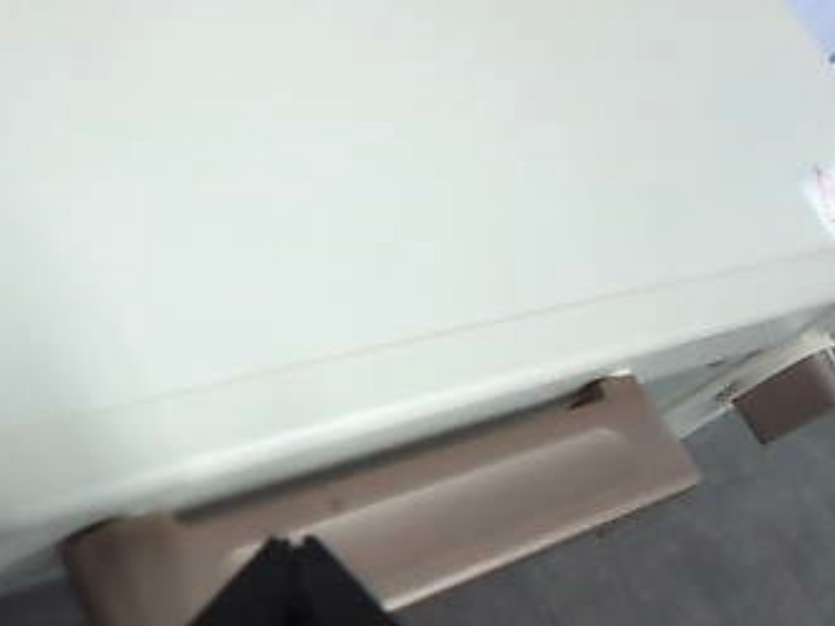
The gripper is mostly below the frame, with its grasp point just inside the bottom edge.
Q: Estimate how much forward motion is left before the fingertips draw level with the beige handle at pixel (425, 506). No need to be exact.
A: 7 cm
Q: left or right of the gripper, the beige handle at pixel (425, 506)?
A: right
